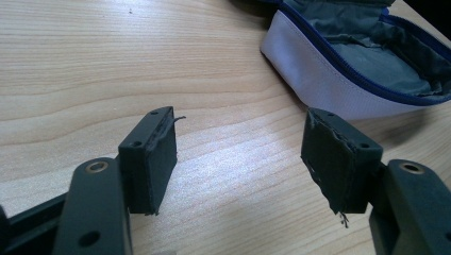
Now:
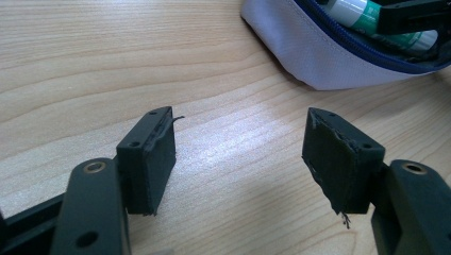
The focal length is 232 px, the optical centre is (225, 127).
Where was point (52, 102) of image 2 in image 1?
[99, 122]
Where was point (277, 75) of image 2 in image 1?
[292, 107]
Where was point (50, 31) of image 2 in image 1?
[99, 59]
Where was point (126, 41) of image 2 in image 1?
[161, 70]
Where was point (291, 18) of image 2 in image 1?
[309, 57]
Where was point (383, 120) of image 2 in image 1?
[390, 153]
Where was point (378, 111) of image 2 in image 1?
[384, 143]
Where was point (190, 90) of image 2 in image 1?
[217, 117]
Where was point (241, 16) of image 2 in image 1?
[261, 51]
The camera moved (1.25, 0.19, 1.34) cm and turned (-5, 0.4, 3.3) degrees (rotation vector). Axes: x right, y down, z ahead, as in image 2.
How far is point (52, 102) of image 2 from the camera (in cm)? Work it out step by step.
In image 1: (99, 122)
Lens distortion: small
With the camera's turn undone = (99, 122) rotated by (5, -0.4, -3.3) degrees = (96, 109)
Shift in x = 96 − 52 = 44 px
Pixels from centre = 96 − 225 = -129 px
Depth = (focal length × move right − pixels from centre × move ahead) / shift = (232 × 1.25 − (-129) × 1.34) / 44 = (290 − (-172.86)) / 44 = 462.86 / 44 = 10.5 cm
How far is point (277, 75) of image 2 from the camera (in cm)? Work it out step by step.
In image 1: (292, 107)
Lens distortion: small
With the camera's turn undone = (292, 107) rotated by (5, -0.4, -3.3) degrees = (289, 83)
Shift in x = 289 − 277 = 12 px
Pixels from centre = 289 − 225 = 64 px
Depth = (focal length × move right − pixels from centre × move ahead) / shift = (232 × 1.25 − 64 × 1.34) / 12 = (290 − 85.76) / 12 = 204.24 / 12 = 17.0 cm
